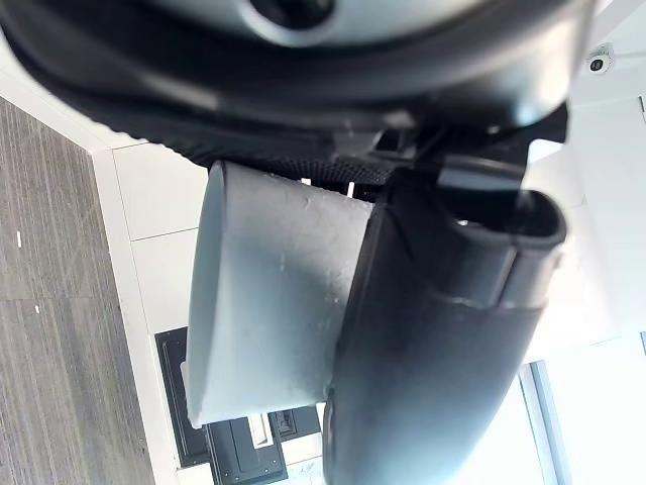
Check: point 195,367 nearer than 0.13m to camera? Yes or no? Yes
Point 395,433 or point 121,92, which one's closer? point 121,92
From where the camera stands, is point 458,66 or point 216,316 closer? point 458,66
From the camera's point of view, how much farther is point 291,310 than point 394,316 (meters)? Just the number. 0.022
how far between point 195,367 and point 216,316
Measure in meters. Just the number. 0.019
